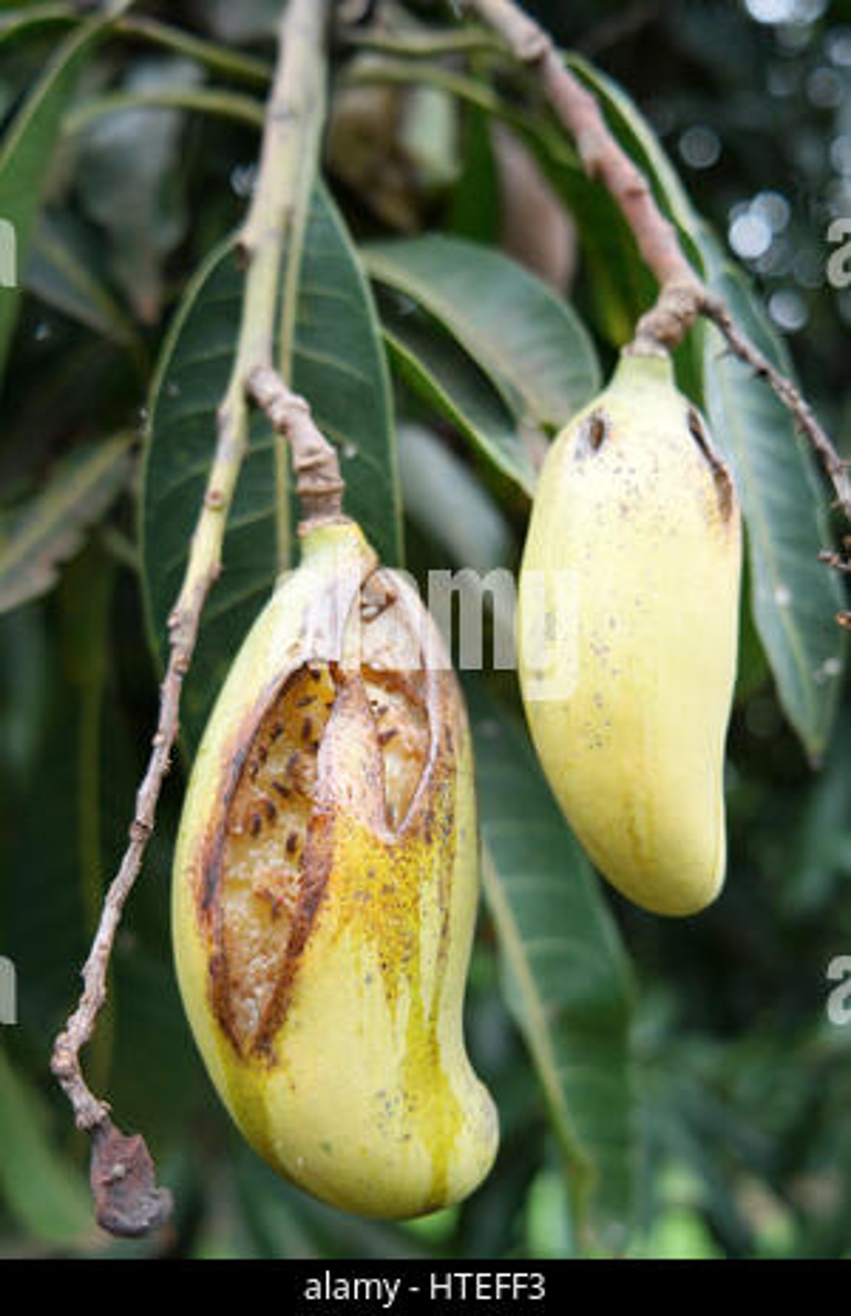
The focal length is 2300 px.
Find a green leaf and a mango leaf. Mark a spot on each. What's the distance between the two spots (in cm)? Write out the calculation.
Green leaf: at (194, 438), depth: about 47.5 cm
Mango leaf: at (557, 971), depth: about 54.0 cm
Offset across the image: about 14.2 cm
Depth offset = 54.0 - 47.5 = 6.5 cm
Straight-line distance = sqrt(offset across the image^2 + depth offset^2) = sqrt(14.2^2 + 6.5^2) = 15.6 cm
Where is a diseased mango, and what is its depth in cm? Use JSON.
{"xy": [338, 894], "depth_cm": 35.8}
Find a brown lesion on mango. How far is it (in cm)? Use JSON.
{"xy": [307, 821], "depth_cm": 38.1}
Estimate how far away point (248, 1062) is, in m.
0.36
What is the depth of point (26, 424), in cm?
62.7
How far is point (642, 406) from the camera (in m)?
0.40
